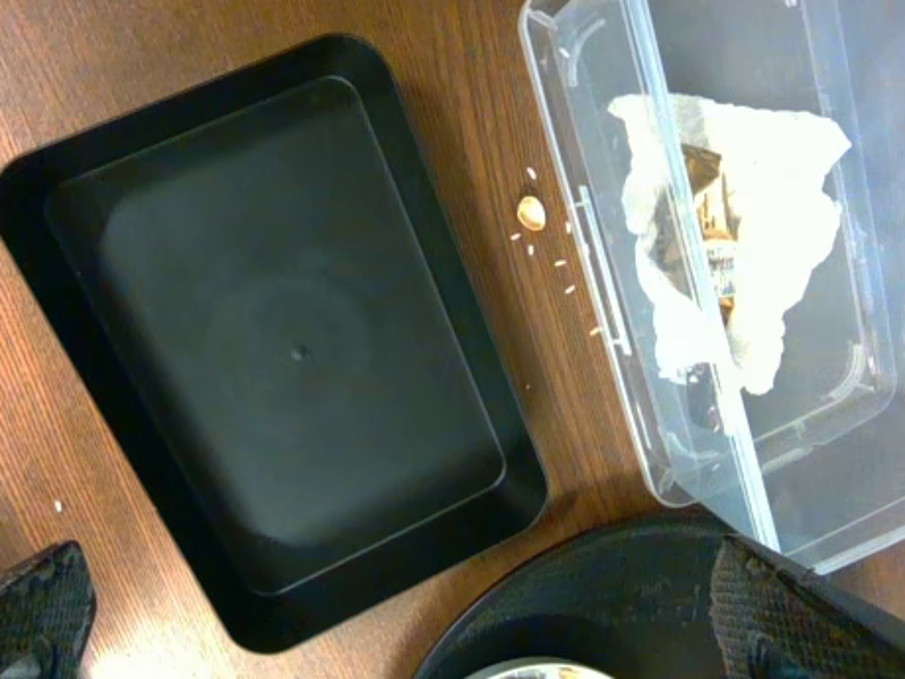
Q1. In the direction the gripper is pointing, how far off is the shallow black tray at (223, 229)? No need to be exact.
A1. Still 251 mm.

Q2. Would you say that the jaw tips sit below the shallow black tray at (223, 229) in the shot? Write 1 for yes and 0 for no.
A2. 1.

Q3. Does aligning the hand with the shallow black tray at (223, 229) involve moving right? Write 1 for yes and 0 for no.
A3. 0

